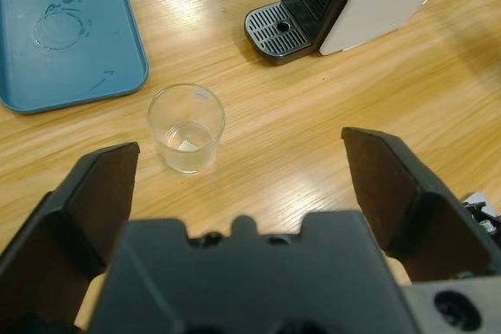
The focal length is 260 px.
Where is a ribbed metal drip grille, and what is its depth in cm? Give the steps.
Position in the image: (271, 26)
Edge pixels: (258, 8), (289, 53)
Size in the image = sqrt((289 - 258)^2 + (53 - 8)^2) = 55 px
Physical size: about 8.0 cm
Depth = focal length * physical size / size in the image = 260 * 8.0 / 55 = 37.8 cm
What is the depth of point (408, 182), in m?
0.08
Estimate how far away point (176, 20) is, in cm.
37.6
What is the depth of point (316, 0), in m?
0.33
